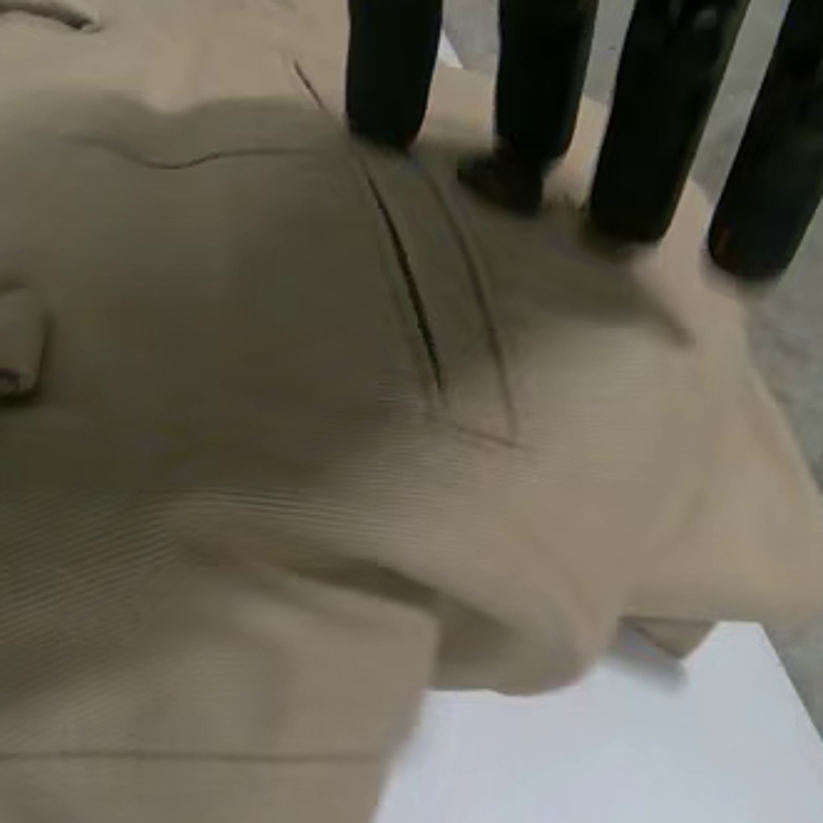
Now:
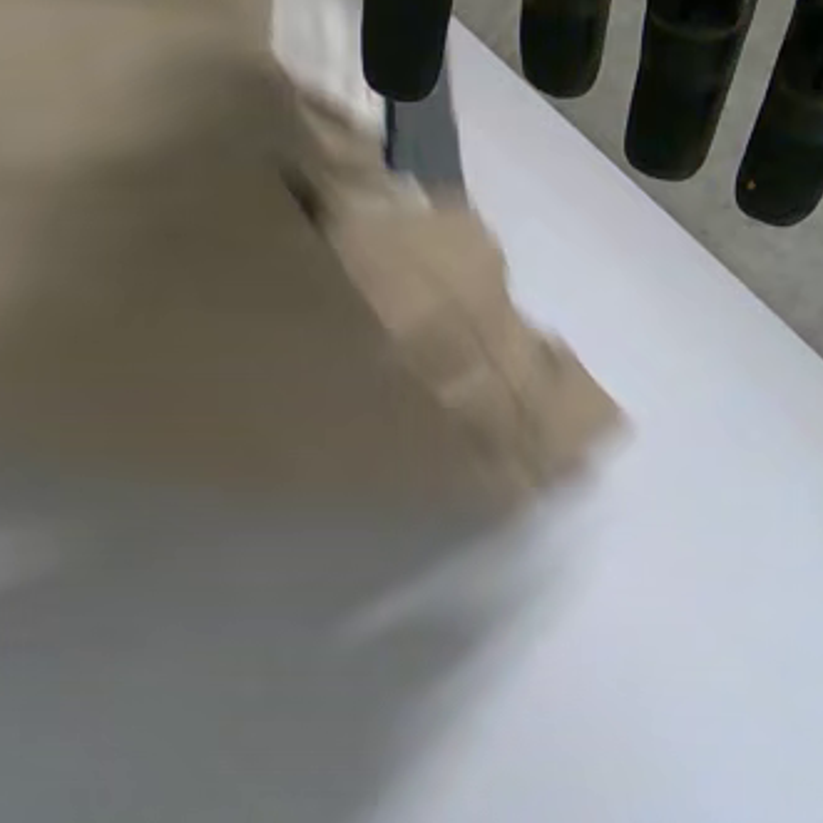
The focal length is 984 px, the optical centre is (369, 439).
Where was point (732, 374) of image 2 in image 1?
[713, 728]
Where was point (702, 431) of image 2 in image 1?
[664, 810]
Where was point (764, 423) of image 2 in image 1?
[734, 808]
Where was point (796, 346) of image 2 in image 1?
[787, 698]
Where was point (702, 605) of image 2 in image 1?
out of view
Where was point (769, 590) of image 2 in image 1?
out of view
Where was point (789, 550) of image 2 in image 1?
out of view
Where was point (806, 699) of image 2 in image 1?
out of view
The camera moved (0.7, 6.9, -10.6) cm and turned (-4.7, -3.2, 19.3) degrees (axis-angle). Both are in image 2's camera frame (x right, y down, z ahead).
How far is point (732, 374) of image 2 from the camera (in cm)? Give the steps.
Same point in image 1: (713, 728)
Lens distortion: small
Without the rotation = (713, 728) rotated by (4.7, 3.2, -19.3) degrees = (833, 510)
Disparity in y = 510 − 374 = 136 px
Pixels from centre = 510 − 439 = 71 px
Depth = (focal length × move down − pixels from centre × move ahead) / disparity = (984 × 6.9 − 71 × (-10.6)) / 136 = (6789.6 − (-752.6)) / 136 = 7542.2 / 136 = 55.5 cm
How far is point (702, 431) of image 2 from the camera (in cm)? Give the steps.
Same point in image 1: (664, 810)
Lens distortion: small
Without the rotation = (664, 810) rotated by (4.7, 3.2, -19.3) degrees = (810, 603)
Disparity in y = 603 − 431 = 172 px
Pixels from centre = 603 − 439 = 164 px
Depth = (focal length × move down − pixels from centre × move ahead) / disparity = (984 × 6.9 − 164 × (-10.6)) / 172 = (6789.6 − (-1738.4)) / 172 = 8528 / 172 = 49.6 cm
